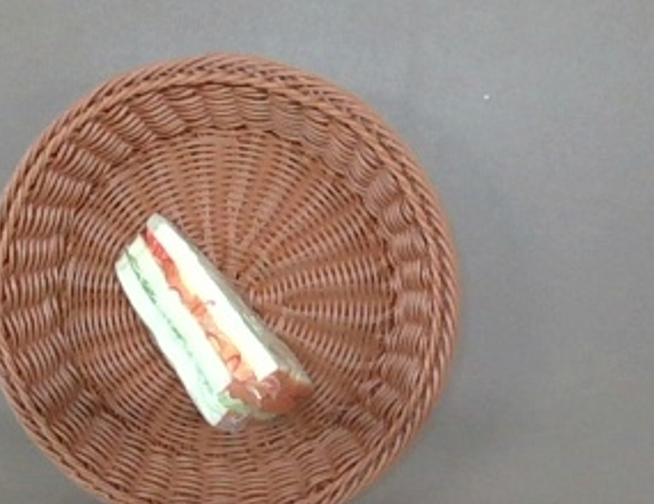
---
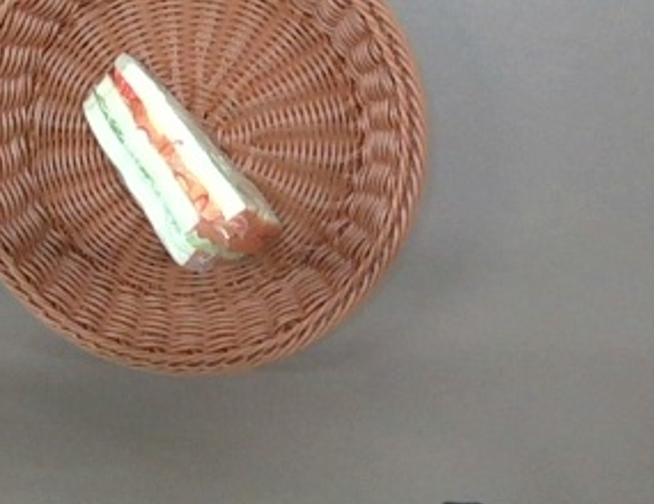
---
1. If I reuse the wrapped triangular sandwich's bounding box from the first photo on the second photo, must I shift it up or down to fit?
up
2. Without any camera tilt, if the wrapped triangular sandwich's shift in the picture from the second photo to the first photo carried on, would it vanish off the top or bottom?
bottom
